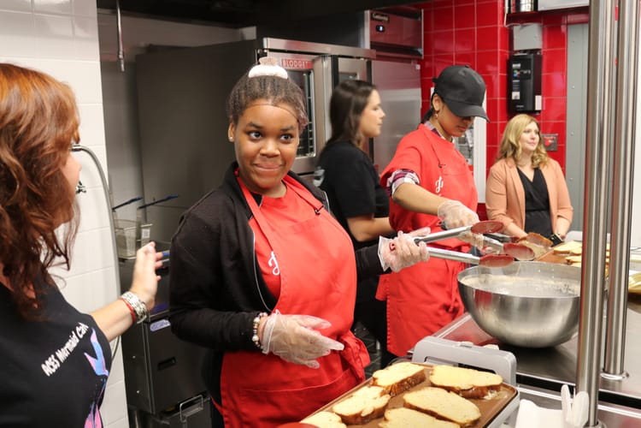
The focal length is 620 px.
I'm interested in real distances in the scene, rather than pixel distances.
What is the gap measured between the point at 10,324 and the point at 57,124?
13.8 inches

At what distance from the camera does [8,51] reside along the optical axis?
7.47 ft

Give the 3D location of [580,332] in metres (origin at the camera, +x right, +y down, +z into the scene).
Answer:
(0.42, 0.19, 0.99)

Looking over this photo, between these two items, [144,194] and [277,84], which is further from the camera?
[144,194]

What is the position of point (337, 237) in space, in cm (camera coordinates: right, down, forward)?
(5, 7, 178)

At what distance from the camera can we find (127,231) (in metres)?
3.09

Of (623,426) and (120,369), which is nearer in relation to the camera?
(623,426)

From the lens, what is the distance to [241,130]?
1.67 m

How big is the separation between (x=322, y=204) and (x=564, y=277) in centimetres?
73

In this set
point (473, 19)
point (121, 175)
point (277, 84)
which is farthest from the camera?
point (473, 19)

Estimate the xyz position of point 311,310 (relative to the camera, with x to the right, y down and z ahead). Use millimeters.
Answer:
(-24, 256, 1646)

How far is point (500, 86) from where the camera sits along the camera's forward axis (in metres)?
5.20

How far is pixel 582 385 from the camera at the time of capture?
1.01 m

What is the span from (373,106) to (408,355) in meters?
1.83

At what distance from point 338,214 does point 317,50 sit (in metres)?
1.14

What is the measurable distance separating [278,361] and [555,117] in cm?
436

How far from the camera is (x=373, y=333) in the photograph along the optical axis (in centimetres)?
339

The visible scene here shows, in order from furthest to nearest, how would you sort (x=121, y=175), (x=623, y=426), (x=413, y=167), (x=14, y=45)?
(x=121, y=175) → (x=413, y=167) → (x=14, y=45) → (x=623, y=426)

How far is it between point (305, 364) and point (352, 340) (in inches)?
10.5

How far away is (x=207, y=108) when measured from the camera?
358 centimetres

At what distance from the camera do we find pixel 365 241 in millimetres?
3098

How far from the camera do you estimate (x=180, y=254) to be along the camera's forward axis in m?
1.56

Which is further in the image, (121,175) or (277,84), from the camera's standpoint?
(121,175)
